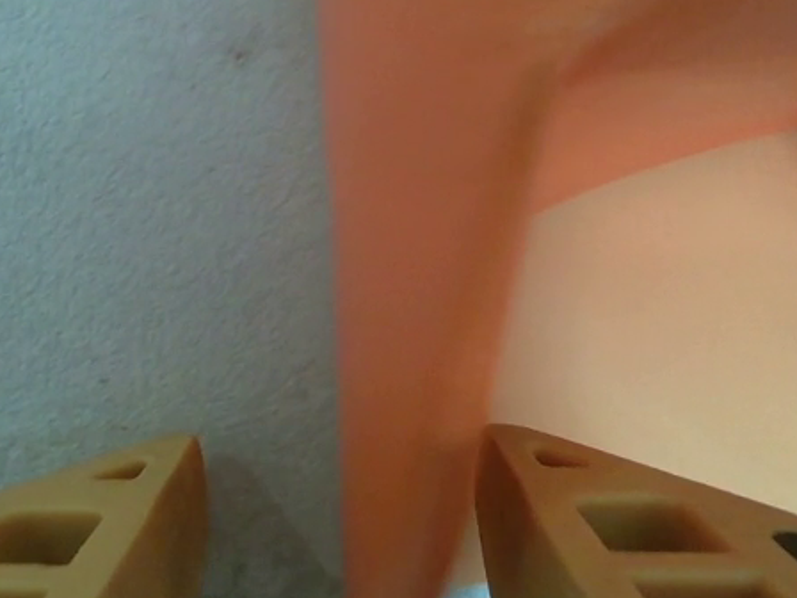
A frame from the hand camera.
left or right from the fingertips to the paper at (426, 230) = Right.
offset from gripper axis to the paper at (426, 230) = Right: 0.013m / up: 0.024m.
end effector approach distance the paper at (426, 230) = 0.021m.
